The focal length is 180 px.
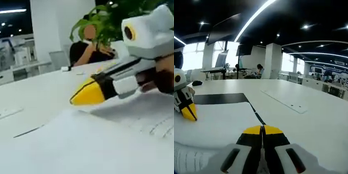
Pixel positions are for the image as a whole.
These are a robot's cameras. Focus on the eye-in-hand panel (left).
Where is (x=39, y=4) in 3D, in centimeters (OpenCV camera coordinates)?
(-103.1, -180.1, 339.0)

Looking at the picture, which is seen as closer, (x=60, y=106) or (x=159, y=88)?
(x=159, y=88)

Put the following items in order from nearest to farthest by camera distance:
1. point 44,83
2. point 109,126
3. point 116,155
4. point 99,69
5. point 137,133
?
point 116,155 → point 137,133 → point 109,126 → point 44,83 → point 99,69

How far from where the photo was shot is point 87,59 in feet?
4.672

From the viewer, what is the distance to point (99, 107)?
314 mm

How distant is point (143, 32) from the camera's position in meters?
0.232

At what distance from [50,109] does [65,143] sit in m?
0.161

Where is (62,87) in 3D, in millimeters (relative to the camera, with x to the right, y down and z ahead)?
(-80, -1, 566)

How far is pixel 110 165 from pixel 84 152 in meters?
0.038

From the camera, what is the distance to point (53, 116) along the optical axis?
0.308m

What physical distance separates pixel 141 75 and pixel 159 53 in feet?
0.138

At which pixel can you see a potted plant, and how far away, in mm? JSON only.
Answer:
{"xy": [131, 4], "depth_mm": 490}

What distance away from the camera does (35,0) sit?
3.458 meters

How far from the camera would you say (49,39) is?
10.972 ft

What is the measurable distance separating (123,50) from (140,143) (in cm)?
44.8

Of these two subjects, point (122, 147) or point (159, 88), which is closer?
point (122, 147)

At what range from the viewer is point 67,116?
0.290 m

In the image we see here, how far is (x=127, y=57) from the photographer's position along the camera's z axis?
0.975 feet
